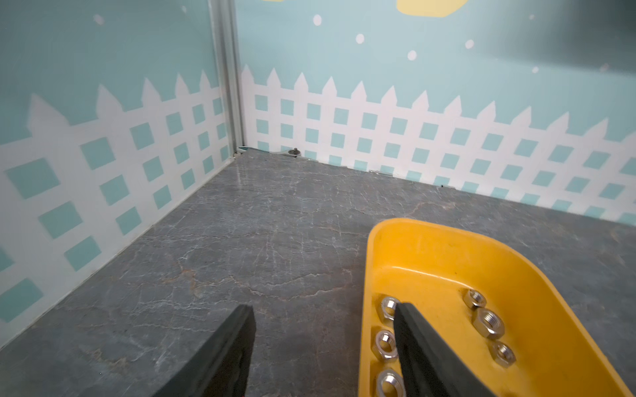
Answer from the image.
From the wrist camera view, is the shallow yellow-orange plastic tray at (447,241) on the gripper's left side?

no

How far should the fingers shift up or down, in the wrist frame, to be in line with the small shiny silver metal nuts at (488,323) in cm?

11.8 down

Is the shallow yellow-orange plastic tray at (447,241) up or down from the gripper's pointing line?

down

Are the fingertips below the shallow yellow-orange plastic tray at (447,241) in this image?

yes

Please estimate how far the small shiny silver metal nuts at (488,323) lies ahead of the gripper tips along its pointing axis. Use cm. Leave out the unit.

7.8

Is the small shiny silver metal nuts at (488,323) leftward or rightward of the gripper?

right

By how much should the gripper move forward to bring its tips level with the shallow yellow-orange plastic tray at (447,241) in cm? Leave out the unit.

13.9

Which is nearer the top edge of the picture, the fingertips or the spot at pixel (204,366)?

the fingertips

